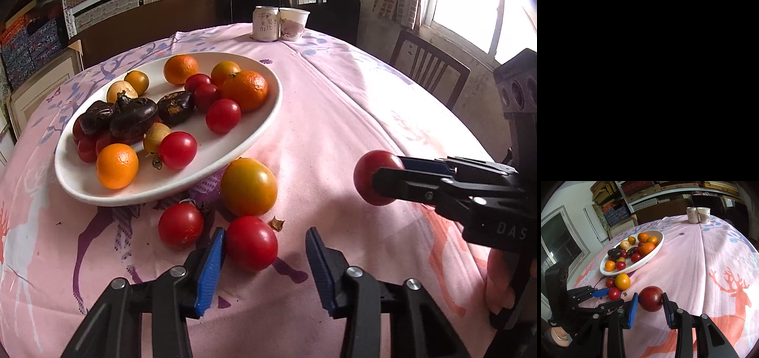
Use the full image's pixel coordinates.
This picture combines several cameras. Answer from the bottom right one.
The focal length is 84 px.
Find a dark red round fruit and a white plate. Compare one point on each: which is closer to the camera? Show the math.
Dark red round fruit: at (650, 298), depth ≈ 11.2 cm
White plate: at (659, 246), depth ≈ 20.8 cm
Compare the depths: 11.2 < 20.8
Closer to the camera: dark red round fruit
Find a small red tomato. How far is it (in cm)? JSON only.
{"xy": [610, 282], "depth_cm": 20.5}
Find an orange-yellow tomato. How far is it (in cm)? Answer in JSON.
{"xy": [622, 281], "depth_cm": 18.3}
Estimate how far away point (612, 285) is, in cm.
20.5
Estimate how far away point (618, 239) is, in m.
0.557
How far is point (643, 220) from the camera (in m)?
1.110
